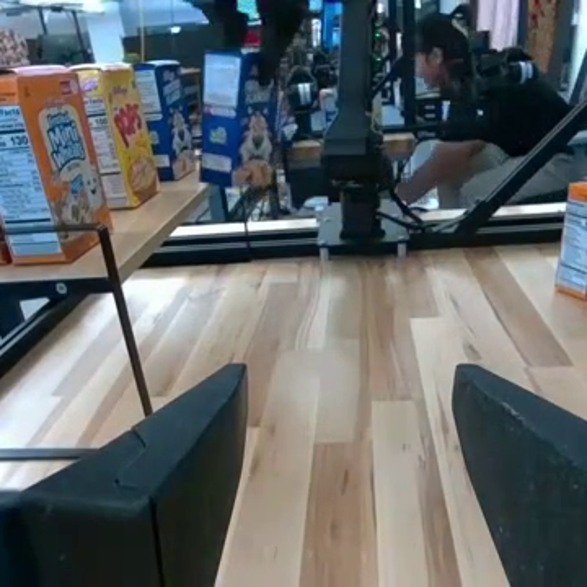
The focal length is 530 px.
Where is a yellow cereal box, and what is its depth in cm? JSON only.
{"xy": [108, 92], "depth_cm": 44.7}
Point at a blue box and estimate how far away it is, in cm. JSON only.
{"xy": [238, 108], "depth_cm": 47.8}
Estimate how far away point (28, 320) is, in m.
0.599
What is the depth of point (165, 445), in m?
0.069
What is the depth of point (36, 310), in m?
0.648
